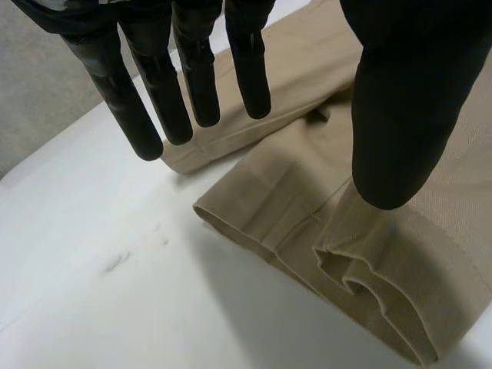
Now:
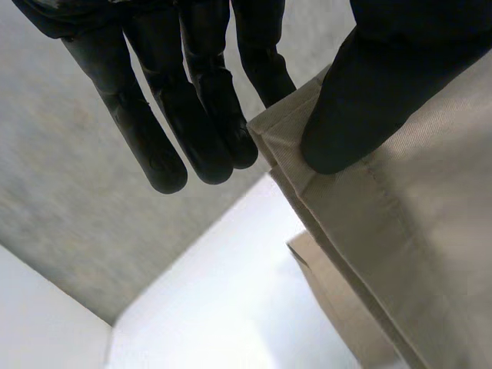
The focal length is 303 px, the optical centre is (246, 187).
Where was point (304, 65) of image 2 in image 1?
out of view
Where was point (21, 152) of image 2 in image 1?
out of view
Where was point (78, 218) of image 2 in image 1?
out of view
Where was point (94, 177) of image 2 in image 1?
out of view
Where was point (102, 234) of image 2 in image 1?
out of view
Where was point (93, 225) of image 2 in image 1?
out of view
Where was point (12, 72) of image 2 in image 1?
out of view
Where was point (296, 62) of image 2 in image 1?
out of view
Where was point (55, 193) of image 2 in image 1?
out of view
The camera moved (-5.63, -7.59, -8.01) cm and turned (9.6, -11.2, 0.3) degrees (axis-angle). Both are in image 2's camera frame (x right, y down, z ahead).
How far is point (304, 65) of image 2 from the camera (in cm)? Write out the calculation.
Same point in image 1: out of view, so can't triangulate
Estimated depth: about 83.2 cm
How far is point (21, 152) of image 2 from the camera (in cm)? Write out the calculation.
Same point in image 1: out of view, so can't triangulate
Estimated depth: about 65.2 cm
